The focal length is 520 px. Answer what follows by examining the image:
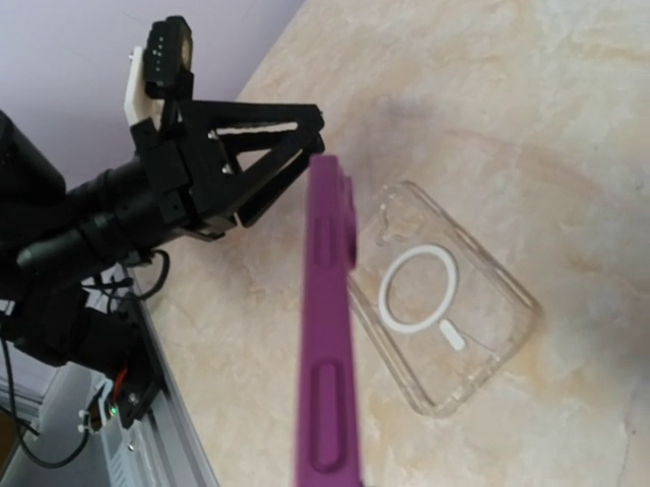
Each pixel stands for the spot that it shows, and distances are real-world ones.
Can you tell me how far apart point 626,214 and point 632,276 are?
0.106ft

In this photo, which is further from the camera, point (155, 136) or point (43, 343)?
point (43, 343)

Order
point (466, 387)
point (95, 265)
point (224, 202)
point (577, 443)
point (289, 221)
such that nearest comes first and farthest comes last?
point (577, 443) < point (466, 387) < point (224, 202) < point (95, 265) < point (289, 221)

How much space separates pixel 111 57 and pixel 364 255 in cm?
47.7

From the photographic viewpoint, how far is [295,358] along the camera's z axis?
350 mm

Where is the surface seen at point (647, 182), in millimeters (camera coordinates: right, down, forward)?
(156, -29, 221)

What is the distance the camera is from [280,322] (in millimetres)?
382

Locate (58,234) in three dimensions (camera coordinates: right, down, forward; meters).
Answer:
(-0.155, -0.005, 0.288)

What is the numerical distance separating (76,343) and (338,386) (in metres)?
0.494

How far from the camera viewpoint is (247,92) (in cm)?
66.5

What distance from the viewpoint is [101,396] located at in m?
0.573

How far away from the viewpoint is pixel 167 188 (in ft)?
0.873

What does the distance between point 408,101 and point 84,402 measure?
1.706 feet

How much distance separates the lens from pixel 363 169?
393 millimetres

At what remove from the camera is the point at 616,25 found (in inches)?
10.68

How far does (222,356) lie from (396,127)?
0.756 feet

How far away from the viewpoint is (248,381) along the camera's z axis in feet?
1.239

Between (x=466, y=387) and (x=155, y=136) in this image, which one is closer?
(x=466, y=387)

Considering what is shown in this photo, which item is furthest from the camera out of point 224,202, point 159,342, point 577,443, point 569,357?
point 159,342

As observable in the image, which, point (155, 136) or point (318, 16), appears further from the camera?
point (318, 16)

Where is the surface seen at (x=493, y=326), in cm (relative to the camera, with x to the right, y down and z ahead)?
(8.7, 4.1, 25.1)

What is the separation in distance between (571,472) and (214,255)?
39.4cm

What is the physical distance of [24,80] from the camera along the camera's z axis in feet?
1.912
